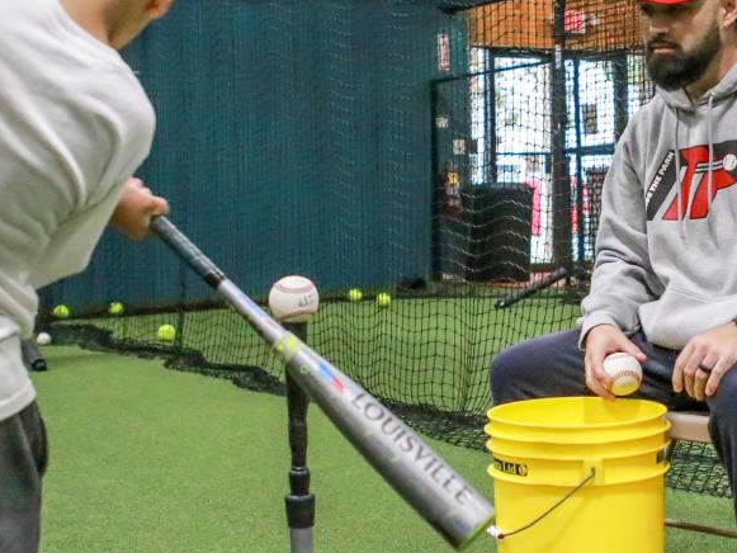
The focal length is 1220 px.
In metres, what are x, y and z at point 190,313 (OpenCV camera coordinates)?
(-1.23, 0.26, 8.61)

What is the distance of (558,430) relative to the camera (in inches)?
79.0

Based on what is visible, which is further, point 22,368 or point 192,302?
point 192,302

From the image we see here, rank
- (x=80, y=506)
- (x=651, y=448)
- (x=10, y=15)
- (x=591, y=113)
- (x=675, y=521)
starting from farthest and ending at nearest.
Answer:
(x=591, y=113) → (x=80, y=506) → (x=675, y=521) → (x=651, y=448) → (x=10, y=15)

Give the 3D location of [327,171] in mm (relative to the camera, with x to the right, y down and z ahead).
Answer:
(-311, -808, 9465)

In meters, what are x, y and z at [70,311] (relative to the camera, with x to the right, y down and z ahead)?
(-2.05, 0.24, 8.62)

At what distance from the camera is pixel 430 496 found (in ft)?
4.38

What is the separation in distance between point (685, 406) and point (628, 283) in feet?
0.99

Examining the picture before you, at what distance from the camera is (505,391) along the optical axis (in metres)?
2.49

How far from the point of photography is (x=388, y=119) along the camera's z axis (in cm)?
963

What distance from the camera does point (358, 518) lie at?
321 centimetres

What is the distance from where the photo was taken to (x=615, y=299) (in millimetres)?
2456

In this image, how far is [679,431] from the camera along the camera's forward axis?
2.16m

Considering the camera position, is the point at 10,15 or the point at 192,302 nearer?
the point at 10,15

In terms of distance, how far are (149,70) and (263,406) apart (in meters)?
4.60

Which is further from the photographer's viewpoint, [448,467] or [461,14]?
[461,14]

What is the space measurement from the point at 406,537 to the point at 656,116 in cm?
121

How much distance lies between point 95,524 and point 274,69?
641 centimetres

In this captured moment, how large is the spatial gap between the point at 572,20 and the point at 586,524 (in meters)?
7.38

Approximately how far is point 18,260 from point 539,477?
99 centimetres

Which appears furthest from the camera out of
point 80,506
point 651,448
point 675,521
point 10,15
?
point 80,506

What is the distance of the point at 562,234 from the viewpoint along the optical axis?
767 centimetres

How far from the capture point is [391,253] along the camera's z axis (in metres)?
9.64
